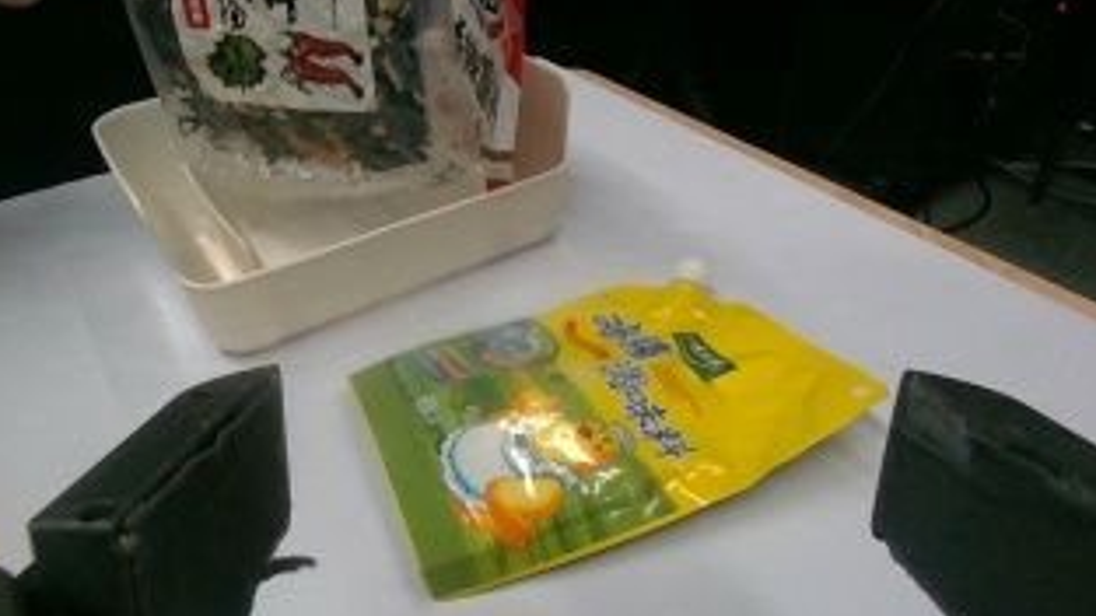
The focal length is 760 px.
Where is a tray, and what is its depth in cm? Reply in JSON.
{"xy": [400, 246], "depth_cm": 39.9}
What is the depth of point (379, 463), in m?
0.334
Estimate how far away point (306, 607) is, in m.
0.282
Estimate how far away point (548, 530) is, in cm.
28.4
